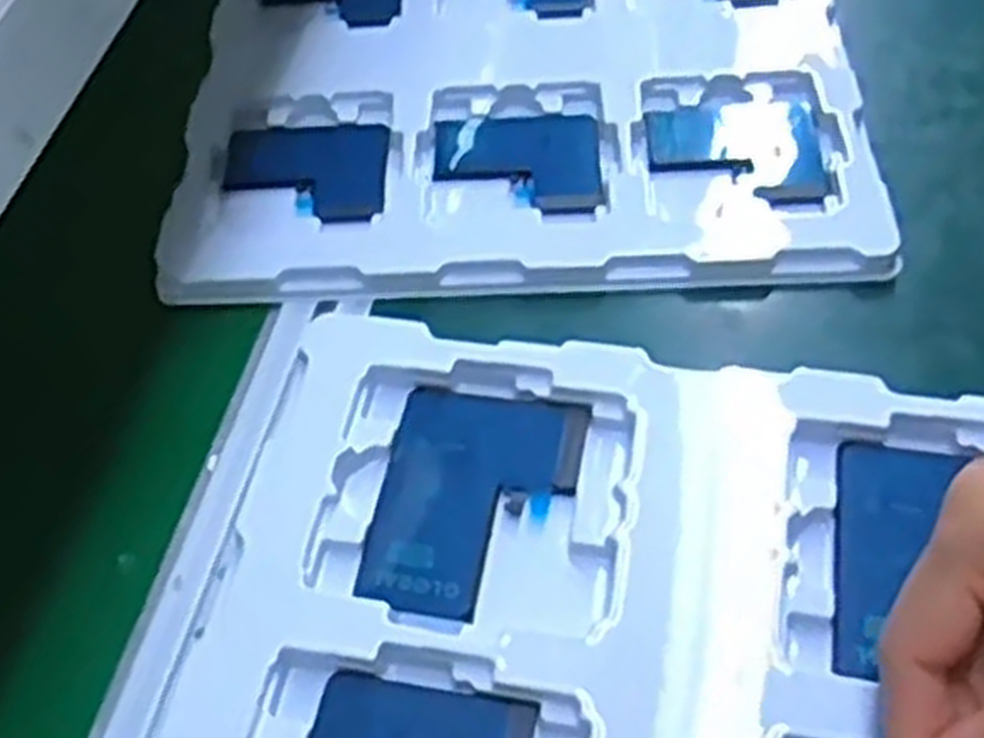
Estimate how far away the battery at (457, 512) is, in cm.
36.0
